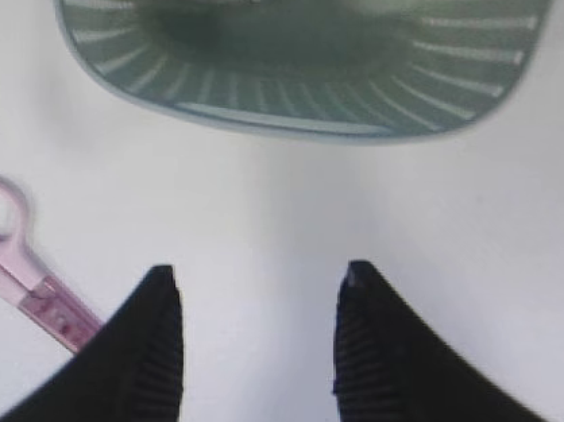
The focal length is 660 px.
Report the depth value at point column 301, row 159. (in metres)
0.297 metres from the camera.
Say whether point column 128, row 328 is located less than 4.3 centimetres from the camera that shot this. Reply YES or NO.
NO
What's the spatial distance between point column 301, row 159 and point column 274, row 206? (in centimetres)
It's about 2.5 centimetres.
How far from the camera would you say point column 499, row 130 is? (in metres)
0.303 metres.
